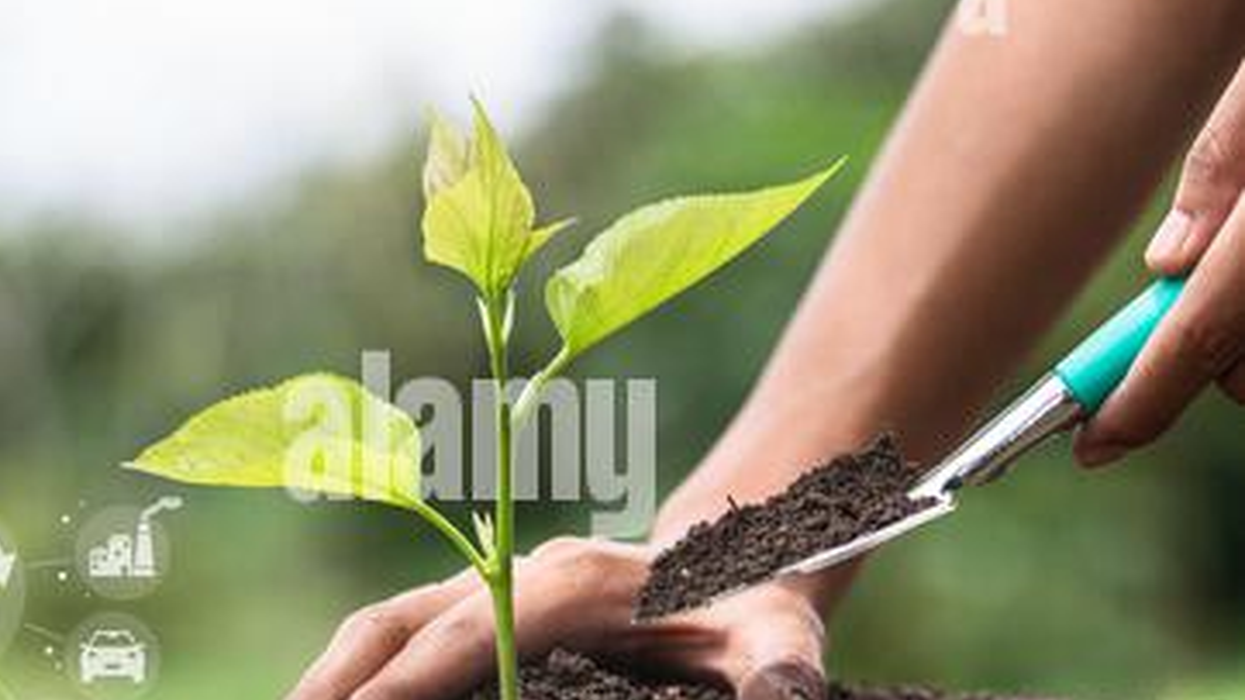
In this picture, how far from the camera is the green leaf at (298, 443) (millimetres)?
Answer: Approximately 691 mm
So how far away from us is the green seedling in this picture (millimetres)?
Answer: Approximately 702 mm
What's the length of the vector from the green seedling at (491, 256) to the spot at pixel (815, 436) (millimetres)?
Answer: Approximately 150 mm
How much distance lies between the spot at pixel (256, 456) and the green leaf at (298, 443), point to point (millimetres)?
Answer: Approximately 11 mm
Tell me the distance between the spot at pixel (963, 215) and the spot at pixel (415, 667). Use millimetres.
Answer: Approximately 220 mm
So how much further back is the spot at pixel (815, 436) than the spot at pixel (256, 456), then (millimetres)?
Answer: Approximately 124 mm
